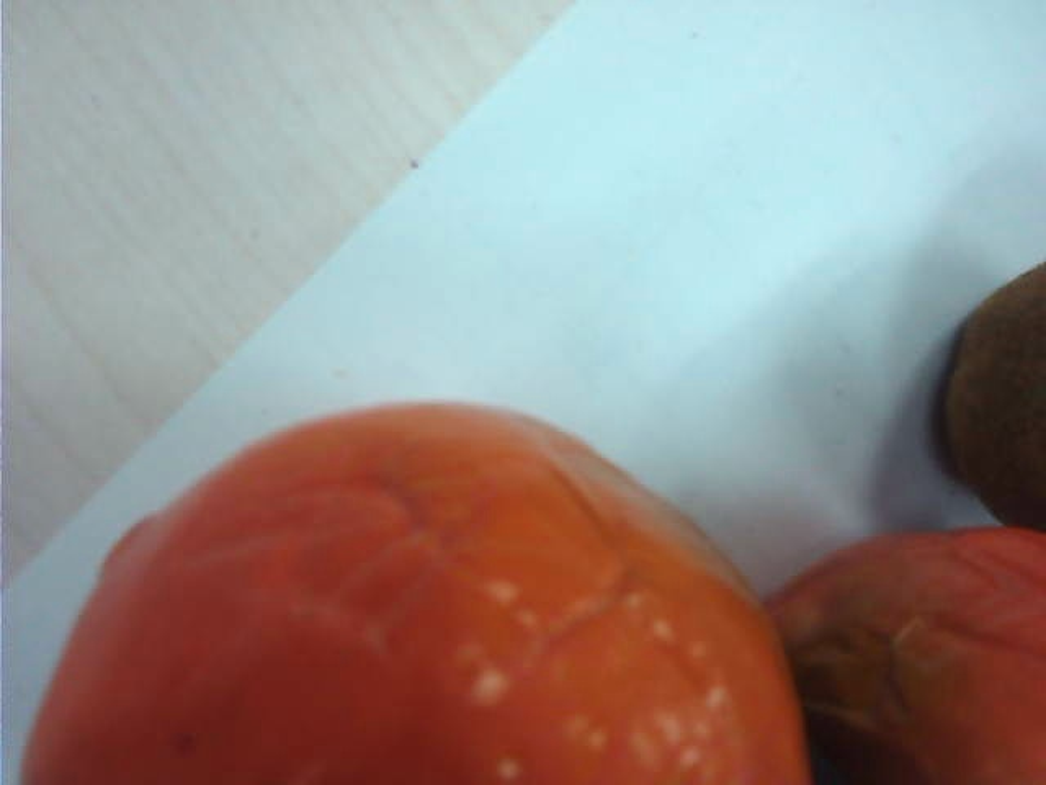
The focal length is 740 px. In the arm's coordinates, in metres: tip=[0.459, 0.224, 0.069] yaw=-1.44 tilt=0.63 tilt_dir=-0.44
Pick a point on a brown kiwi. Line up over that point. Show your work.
Brown kiwi: pixel (1004, 394)
Where the gripper would land: (416, 610)
Offset right in the image ≈ 0.101 m
Offset up in the image ≈ 0.036 m
Image right, in the arm's axes = (cos(yaw), sin(yaw)) = (cos(-1.44), sin(-1.44)) = (0.130, -0.991)
Image up, in the arm's axes = (-sin(yaw), cos(yaw)) = (0.991, 0.130)
Move = offset right * image right + offset up * image up = 0.101 * (0.130, -0.991) + 0.036 * (0.991, 0.130) = (0.049, -0.095) m
Goal = tip + move = (0.459, 0.224) + (0.049, -0.095) = (0.508, 0.129) m
Distance to move = sqrt(0.049^2 + (-0.095)^2) = 0.107 m
Lined up to begin with (within 0.02 m)? 0.107 >= 0.02, so no
